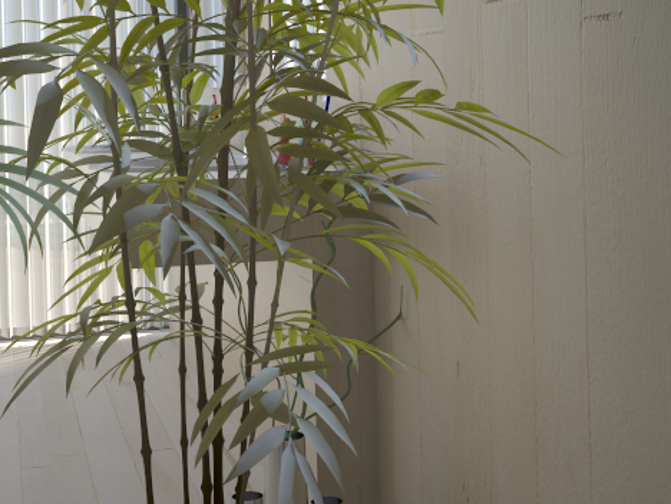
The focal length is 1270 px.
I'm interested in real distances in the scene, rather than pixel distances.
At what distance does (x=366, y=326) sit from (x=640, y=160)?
4.06 ft

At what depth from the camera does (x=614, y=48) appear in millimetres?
1609

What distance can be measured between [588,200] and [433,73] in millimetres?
640

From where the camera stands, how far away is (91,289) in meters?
1.72

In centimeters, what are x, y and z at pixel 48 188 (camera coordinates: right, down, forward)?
(-113, -25, 500)

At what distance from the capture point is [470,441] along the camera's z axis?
222 cm

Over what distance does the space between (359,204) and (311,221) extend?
1000mm

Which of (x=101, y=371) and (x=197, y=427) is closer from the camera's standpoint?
(x=197, y=427)

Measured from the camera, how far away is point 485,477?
7.09 ft

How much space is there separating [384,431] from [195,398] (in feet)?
4.79

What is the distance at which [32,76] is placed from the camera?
4.90 metres

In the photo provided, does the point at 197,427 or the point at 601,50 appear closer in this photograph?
the point at 197,427

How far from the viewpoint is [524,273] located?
1943 mm

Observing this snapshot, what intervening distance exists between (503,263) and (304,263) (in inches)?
28.7

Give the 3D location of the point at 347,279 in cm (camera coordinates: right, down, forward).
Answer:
(3, 6, 271)

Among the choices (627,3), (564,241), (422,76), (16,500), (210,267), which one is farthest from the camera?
(210,267)

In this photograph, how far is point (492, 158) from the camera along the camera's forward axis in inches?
80.1

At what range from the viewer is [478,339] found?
215cm

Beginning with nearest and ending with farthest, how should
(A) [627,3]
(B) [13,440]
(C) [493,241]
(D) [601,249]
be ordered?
(A) [627,3], (D) [601,249], (C) [493,241], (B) [13,440]

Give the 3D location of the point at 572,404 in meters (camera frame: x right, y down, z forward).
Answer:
(0.33, 0.21, 1.81)

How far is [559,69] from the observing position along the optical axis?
5.80 feet

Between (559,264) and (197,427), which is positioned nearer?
(197,427)

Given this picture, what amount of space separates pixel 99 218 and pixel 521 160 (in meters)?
1.48
